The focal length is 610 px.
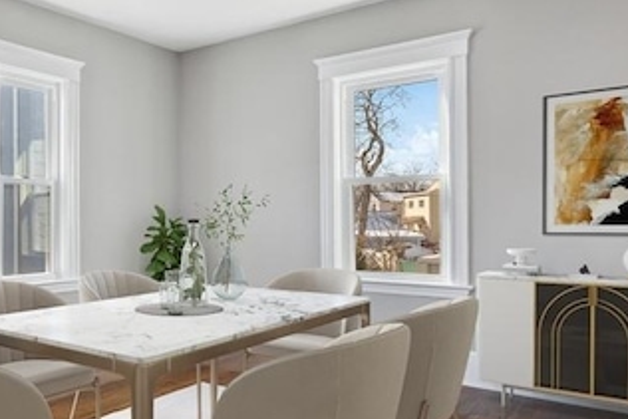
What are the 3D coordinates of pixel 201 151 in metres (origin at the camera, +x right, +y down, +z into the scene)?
(-1.06, -0.54, 5.58)

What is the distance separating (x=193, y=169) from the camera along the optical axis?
18.5 feet

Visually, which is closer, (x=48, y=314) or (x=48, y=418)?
(x=48, y=418)

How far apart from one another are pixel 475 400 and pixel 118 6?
370 centimetres

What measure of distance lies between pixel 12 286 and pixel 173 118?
10.9ft

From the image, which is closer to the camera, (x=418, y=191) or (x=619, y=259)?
(x=619, y=259)

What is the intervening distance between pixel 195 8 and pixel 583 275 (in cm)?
317

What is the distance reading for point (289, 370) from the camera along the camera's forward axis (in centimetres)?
141

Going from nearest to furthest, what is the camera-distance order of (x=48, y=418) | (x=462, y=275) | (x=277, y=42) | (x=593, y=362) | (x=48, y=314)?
(x=48, y=418)
(x=48, y=314)
(x=593, y=362)
(x=462, y=275)
(x=277, y=42)

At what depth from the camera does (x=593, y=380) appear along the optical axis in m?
3.72

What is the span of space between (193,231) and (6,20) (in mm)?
2851

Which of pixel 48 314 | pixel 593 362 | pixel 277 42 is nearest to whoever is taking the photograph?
pixel 48 314

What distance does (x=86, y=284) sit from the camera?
2.99 meters

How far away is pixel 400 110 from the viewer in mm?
4777

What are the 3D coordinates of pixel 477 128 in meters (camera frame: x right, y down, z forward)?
(1.06, -0.55, 4.39)

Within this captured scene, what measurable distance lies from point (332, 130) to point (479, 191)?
1.21 m

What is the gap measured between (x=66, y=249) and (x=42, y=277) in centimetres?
30

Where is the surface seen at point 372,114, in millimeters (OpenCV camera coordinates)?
(421, -739, 4882)

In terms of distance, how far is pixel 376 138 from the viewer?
4.87 m

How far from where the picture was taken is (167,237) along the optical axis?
17.1ft

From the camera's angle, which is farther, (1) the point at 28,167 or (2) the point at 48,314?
(1) the point at 28,167

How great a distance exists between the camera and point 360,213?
4925 mm

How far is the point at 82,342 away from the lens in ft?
5.38
